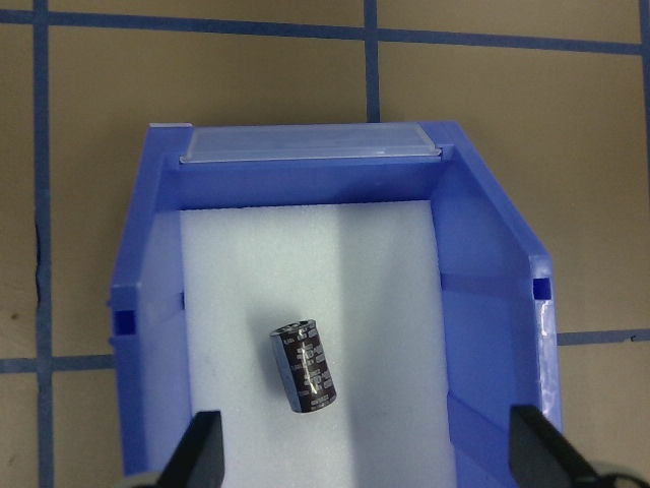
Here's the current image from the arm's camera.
fingertip-to-capacitor at pixel (299, 353) lateral offset: 30 mm left
camera depth of the capacitor at pixel (299, 353): 286 mm
